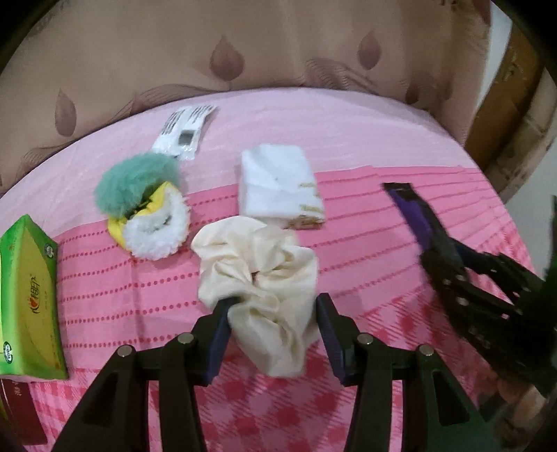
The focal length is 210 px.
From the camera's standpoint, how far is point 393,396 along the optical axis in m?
0.102

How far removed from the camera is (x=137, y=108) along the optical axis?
238 mm

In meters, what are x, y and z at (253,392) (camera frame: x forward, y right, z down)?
(0.105, -0.013, 0.093)

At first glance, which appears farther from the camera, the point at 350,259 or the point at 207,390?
the point at 350,259

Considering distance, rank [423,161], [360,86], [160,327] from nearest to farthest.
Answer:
[160,327] < [423,161] < [360,86]

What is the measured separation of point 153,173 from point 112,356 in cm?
11.1

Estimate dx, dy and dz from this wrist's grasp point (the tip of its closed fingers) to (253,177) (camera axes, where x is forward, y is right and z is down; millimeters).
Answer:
(30, -16, -82)

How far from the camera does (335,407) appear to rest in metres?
0.100

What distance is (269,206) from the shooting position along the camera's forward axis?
0.146 meters

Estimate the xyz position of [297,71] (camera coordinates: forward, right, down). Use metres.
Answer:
(0.265, 0.037, -0.271)

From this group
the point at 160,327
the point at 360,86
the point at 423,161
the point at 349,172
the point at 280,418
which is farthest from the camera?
the point at 360,86

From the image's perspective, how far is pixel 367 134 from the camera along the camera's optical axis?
0.808 feet

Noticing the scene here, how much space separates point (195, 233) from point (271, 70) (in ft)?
0.921

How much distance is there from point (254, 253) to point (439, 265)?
0.151m

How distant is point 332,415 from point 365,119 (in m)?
0.355

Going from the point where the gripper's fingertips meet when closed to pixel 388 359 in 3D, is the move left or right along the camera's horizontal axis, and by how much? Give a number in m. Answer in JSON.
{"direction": "right", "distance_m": 0.041}

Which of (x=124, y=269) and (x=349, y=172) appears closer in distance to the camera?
(x=124, y=269)

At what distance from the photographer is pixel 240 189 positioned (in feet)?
0.537

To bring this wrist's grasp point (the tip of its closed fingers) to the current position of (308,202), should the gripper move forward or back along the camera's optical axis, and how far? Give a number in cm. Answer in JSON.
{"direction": "forward", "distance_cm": 2.5}

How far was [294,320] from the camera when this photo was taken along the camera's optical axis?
105mm

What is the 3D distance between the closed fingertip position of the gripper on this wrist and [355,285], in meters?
0.061

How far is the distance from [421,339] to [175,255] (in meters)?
0.200

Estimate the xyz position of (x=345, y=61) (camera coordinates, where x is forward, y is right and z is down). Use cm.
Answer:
(26.8, 12.6, -31.9)

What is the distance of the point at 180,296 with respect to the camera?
5.14 inches

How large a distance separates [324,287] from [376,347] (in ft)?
0.249

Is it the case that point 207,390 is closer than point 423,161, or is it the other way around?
point 207,390

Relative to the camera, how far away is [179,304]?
12.8cm
